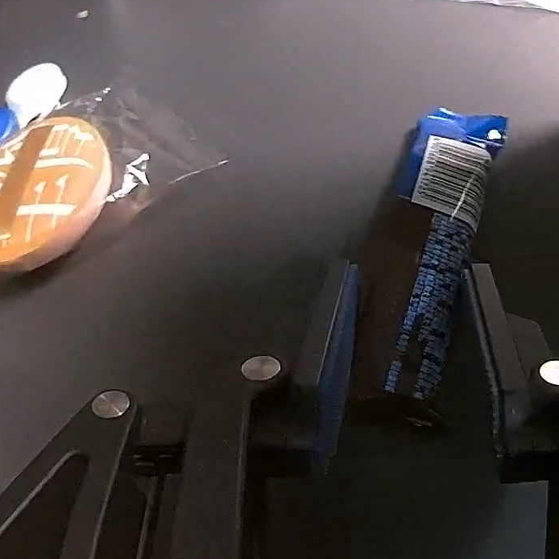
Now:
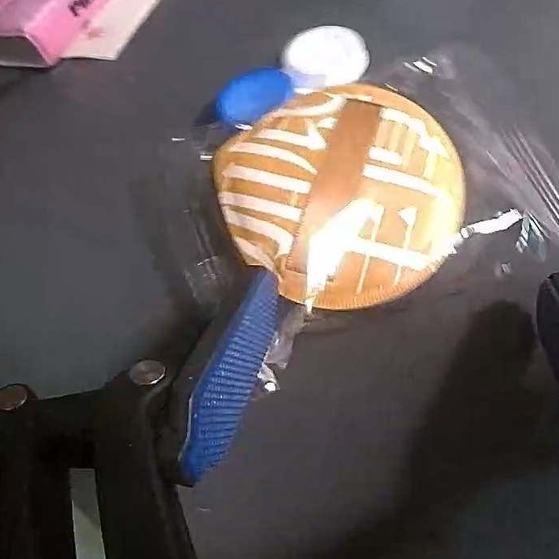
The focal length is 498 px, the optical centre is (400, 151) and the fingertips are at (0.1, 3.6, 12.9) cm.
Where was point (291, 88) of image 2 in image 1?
[13, 121]
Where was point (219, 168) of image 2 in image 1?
out of view
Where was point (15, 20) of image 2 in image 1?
out of view
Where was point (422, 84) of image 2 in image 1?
[109, 96]
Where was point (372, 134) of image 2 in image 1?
[44, 142]
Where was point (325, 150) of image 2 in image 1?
[13, 162]
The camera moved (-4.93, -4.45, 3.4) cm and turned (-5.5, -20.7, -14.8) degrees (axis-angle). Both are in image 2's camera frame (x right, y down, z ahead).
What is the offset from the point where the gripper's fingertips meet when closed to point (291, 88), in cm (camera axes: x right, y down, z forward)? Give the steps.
Same point in image 1: (13, 121)
Lens distortion: too large to triangulate
Depth ~ 17.5 cm
Right of the camera = (x - centre x) * depth / focal length = (291 - 400) * 17.5 / 498 = -3.8 cm
Down from the camera = (y - centre y) * depth / focal length = (88 - 151) * 17.5 / 498 = -2.2 cm
Offset = (right, down, depth) - fingertips = (-3.8, -2.2, 17.5) - (0.1, 3.6, 12.9) = (-3.9, -5.8, 4.6) cm
Between the fingers? no
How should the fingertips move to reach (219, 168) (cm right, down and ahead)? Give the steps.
Same point in image 1: out of view, so can't triangulate
Depth ~ 13.6 cm
Right of the camera ~ -5.2 cm
Down from the camera ~ 0.5 cm
Offset = (right, down, depth) - fingertips = (-5.2, 0.5, 13.6) - (0.1, 3.6, 12.9) = (-5.3, -3.1, 0.7) cm
Between the fingers? no
